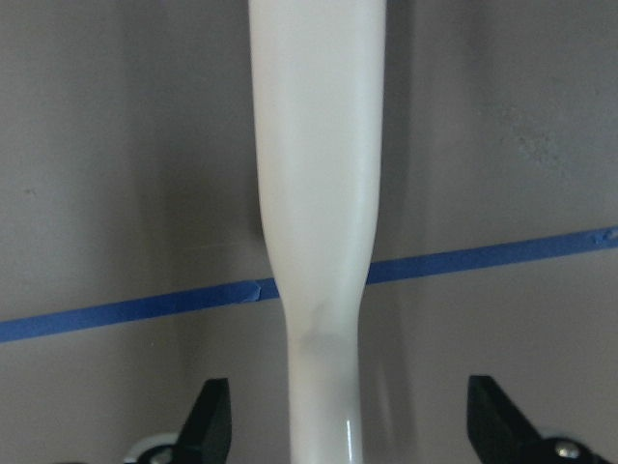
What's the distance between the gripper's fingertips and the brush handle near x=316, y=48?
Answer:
The gap is 115 mm.
